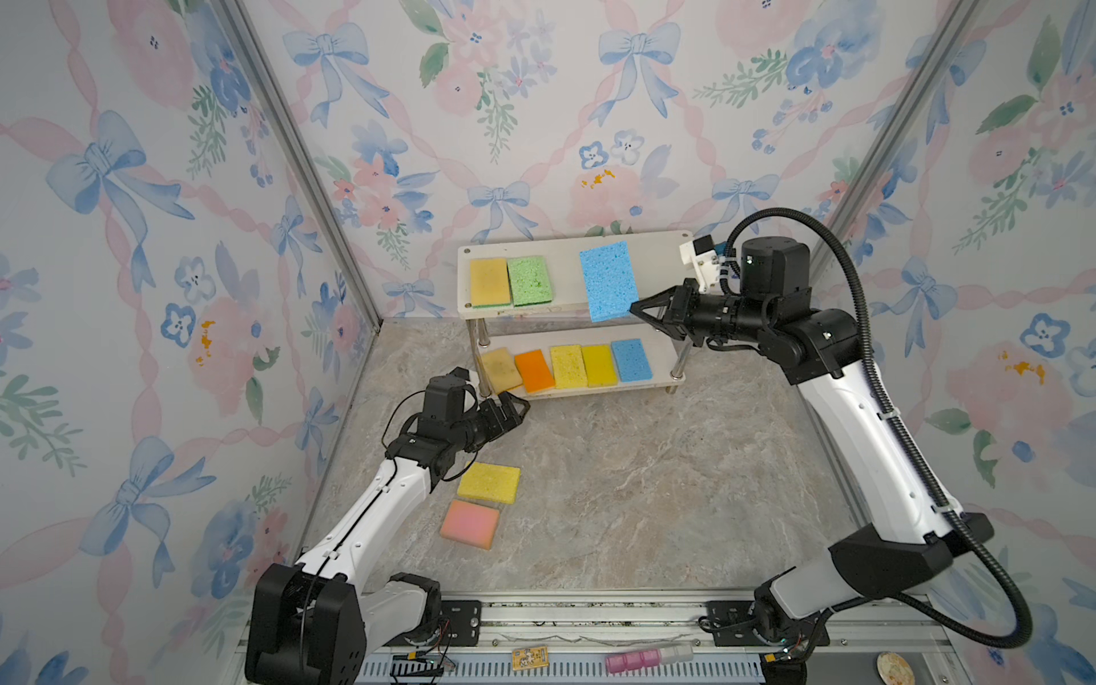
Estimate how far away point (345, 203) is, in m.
0.986
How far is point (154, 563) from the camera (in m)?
0.572
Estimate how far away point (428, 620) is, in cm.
67.1
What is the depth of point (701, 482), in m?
0.931
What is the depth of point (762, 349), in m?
0.495
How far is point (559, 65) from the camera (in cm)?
79.0
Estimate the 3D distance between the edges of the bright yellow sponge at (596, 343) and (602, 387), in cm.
12.2
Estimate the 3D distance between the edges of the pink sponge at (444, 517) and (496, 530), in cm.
11.2
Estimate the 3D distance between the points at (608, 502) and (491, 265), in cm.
54.3
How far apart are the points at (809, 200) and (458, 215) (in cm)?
82.2
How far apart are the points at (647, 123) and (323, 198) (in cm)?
72.2
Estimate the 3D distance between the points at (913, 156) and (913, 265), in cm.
21.0
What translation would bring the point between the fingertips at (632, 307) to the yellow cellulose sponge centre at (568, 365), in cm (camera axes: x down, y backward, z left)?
8.7, -38.5, 8.3
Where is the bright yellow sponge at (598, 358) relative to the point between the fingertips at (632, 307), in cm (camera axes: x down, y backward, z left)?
7.0, -40.5, 1.0
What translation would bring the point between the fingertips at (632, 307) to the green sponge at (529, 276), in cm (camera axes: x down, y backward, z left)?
-7.8, -15.5, 16.4
